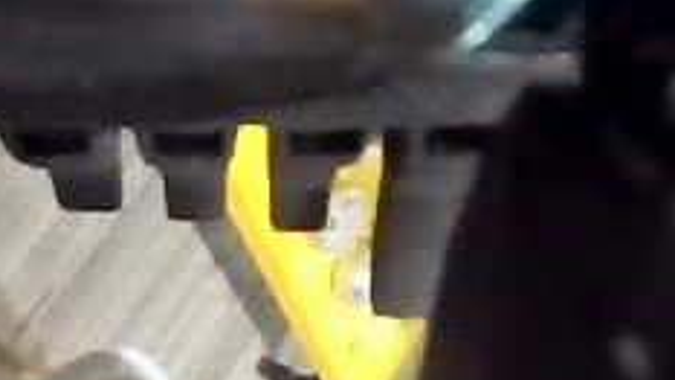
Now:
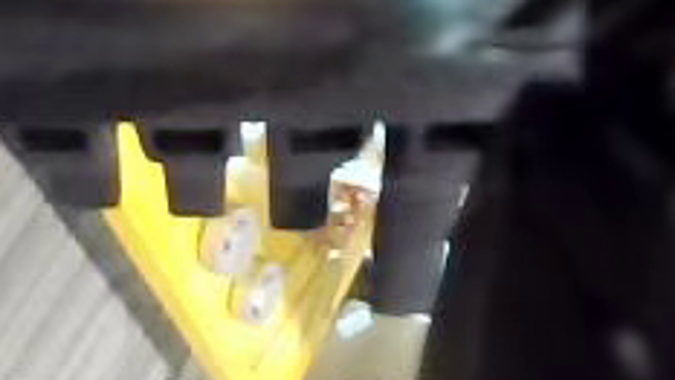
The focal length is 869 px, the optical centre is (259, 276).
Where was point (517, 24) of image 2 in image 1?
on the gripper
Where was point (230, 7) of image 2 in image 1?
on the gripper
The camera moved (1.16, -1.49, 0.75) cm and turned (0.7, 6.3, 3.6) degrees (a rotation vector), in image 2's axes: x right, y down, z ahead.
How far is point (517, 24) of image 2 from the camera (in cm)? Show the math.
Same point in image 1: it moves with the camera, so can't triangulate
Estimated depth ≈ 5.5 cm
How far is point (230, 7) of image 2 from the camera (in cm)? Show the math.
Same point in image 1: it moves with the camera, so can't triangulate
Estimated depth ≈ 5.4 cm
